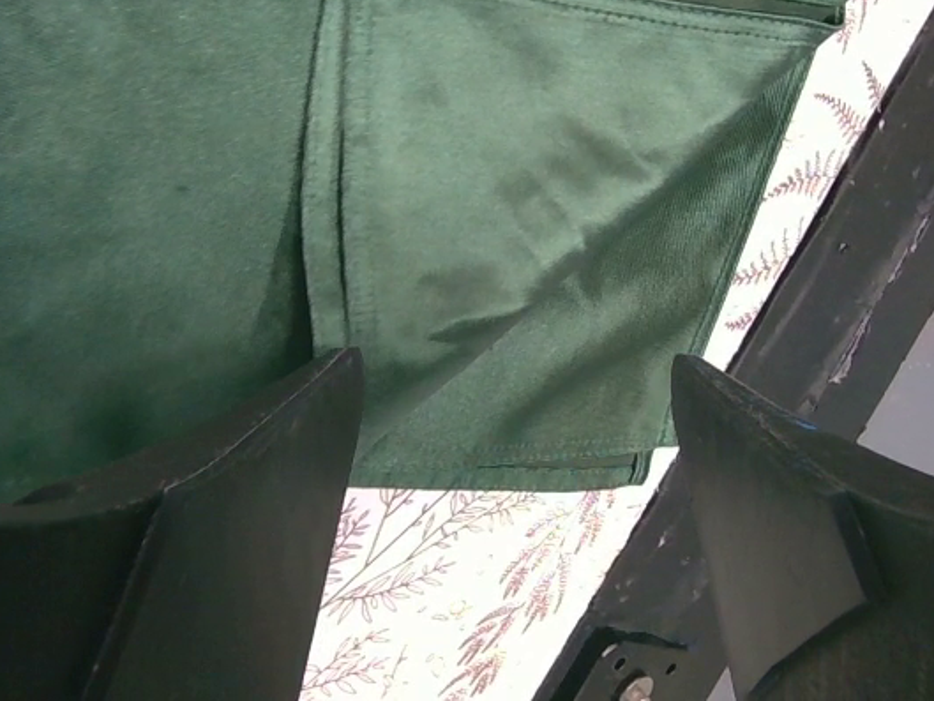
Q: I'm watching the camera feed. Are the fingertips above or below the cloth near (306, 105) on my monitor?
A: below
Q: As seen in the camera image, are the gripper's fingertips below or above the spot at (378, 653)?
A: above
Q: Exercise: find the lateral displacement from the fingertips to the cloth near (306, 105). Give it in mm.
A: left 46
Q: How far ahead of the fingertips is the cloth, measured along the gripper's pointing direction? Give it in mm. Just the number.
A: 45
